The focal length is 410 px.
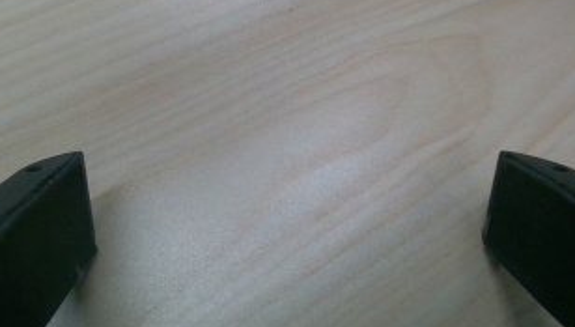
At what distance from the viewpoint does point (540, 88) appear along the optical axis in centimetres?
17.2

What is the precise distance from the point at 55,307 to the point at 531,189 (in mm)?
105

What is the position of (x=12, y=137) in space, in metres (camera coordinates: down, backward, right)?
(-0.009, -0.137, -0.100)

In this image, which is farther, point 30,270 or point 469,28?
point 469,28

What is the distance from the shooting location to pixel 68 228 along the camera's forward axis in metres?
0.084

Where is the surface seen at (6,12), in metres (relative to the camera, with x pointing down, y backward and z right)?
(-0.064, -0.157, -0.120)

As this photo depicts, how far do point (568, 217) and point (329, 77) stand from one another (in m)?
0.097

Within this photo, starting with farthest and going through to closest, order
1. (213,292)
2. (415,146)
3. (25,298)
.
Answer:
(415,146)
(213,292)
(25,298)

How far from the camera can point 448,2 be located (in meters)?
0.186

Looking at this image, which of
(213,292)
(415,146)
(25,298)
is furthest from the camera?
(415,146)

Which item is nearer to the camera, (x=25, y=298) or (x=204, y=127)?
(x=25, y=298)

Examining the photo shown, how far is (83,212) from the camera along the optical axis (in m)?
0.091

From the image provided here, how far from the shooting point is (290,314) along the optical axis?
0.127 meters

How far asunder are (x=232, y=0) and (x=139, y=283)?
4.75 inches

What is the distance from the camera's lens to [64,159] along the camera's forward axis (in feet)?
0.285

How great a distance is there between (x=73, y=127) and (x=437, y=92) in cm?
14.0

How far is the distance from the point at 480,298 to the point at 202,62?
0.127 meters

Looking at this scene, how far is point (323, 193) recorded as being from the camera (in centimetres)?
14.3

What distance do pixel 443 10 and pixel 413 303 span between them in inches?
4.96

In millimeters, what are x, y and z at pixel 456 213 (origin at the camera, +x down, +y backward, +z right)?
(17, -147, 57)

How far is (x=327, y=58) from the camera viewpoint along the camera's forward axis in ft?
0.543

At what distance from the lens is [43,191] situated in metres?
0.076
